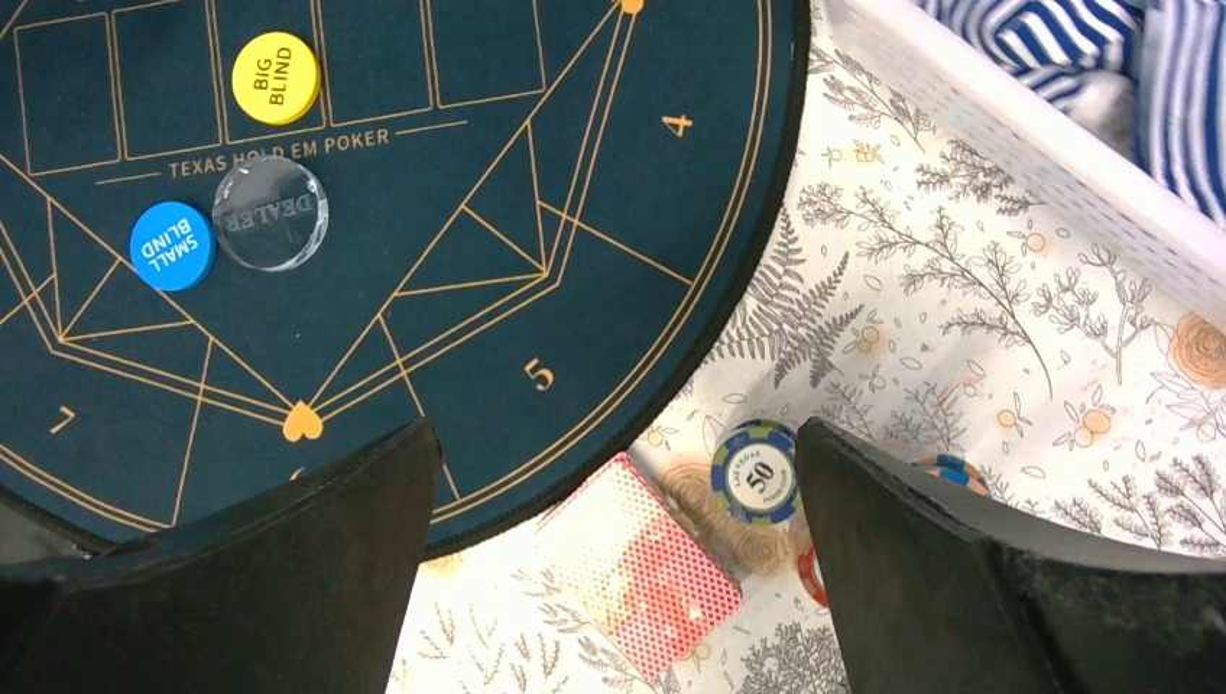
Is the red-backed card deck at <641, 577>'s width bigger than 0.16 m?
no

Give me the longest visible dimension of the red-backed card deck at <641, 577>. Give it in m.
About 0.093 m.

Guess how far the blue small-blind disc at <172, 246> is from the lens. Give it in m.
I'd estimate 0.349 m.

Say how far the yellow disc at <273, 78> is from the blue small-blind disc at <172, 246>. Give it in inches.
Around 4.3 in, point to point.

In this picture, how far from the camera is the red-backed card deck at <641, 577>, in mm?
I'd say 306 mm.

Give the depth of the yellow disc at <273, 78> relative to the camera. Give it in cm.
It's about 34.5 cm away.

